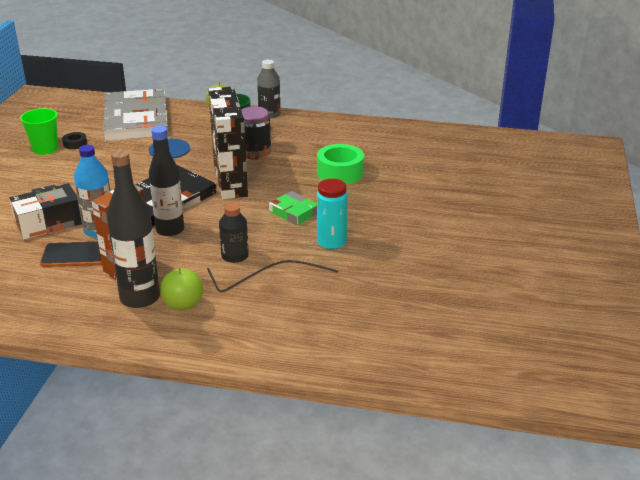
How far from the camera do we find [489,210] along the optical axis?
190.5 cm

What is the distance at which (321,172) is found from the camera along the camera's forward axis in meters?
2.007

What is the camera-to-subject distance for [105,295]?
1.649 m

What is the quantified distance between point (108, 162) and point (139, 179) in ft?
0.394

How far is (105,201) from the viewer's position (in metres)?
1.616

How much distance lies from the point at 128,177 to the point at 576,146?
1.170 metres

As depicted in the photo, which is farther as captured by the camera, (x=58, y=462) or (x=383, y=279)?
(x=58, y=462)

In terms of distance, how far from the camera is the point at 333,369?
147.7 centimetres

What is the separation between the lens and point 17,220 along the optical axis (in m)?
1.805

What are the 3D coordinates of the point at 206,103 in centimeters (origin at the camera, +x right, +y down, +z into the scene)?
(-30.6, -36.8, 236.5)

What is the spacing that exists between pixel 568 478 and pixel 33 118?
5.688ft

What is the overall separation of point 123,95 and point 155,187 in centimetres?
67.0

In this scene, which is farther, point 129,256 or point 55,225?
point 55,225

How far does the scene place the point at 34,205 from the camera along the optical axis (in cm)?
180.2

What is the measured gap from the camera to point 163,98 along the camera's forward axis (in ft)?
7.613

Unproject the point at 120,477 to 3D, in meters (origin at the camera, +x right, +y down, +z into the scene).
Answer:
(-0.563, 0.671, 2.476)

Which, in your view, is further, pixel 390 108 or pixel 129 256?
pixel 390 108
